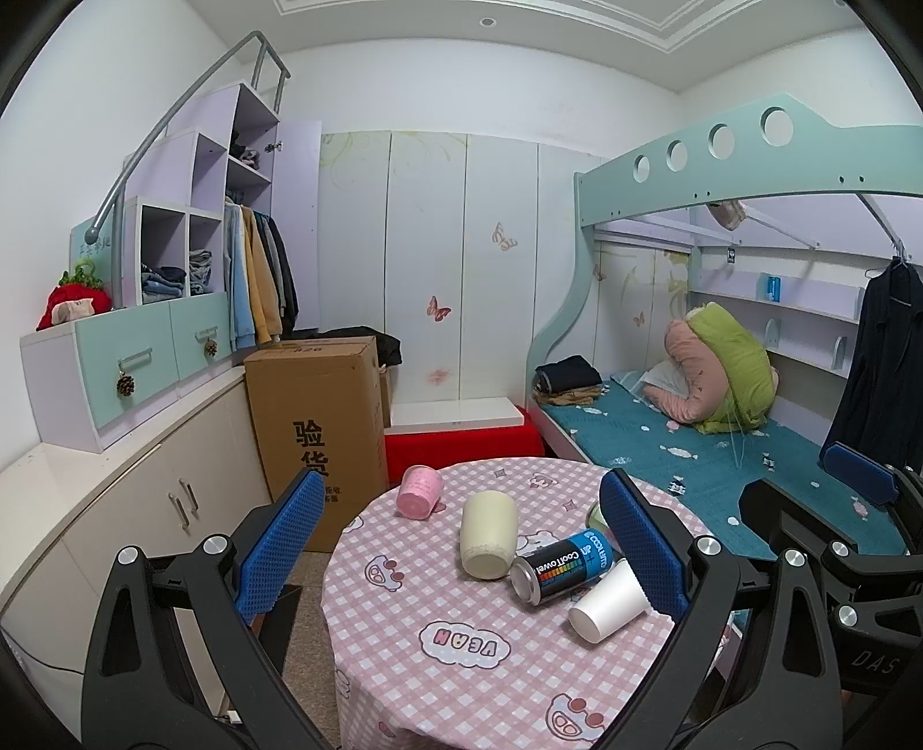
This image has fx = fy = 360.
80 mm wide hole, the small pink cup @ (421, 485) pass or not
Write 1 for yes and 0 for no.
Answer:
1
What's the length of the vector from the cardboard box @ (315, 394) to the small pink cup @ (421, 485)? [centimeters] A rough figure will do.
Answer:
71
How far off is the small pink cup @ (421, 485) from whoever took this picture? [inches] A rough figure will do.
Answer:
20
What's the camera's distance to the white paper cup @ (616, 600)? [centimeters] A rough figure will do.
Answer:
28
